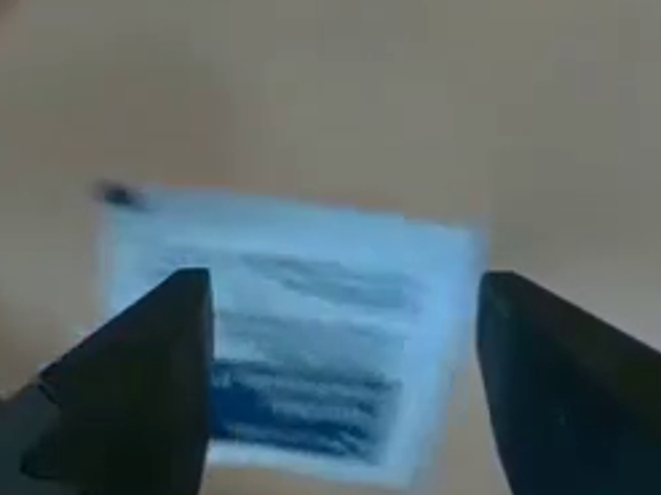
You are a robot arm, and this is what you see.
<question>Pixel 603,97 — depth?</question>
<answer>Around 0.107 m</answer>
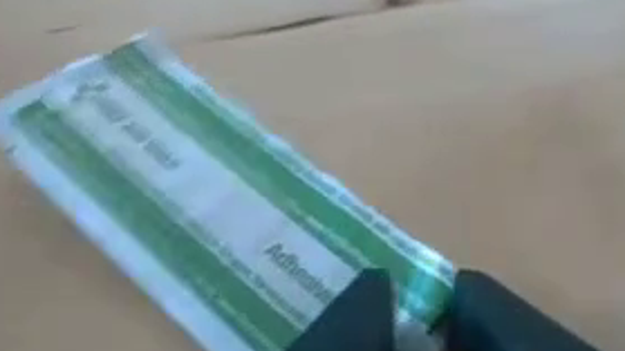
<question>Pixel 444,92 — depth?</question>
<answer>Around 0.120 m</answer>
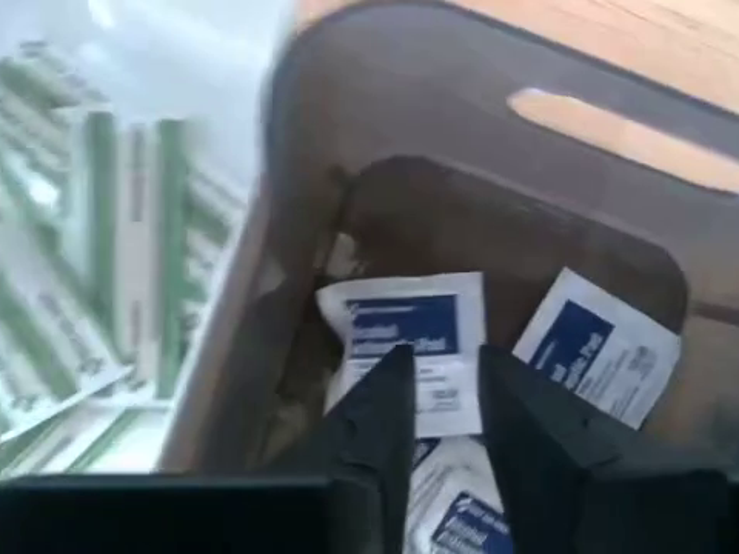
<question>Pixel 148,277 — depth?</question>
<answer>Around 0.151 m</answer>
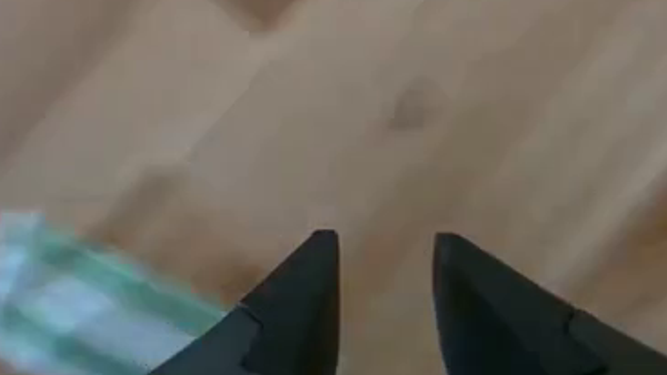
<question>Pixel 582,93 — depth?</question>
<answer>Around 0.130 m</answer>
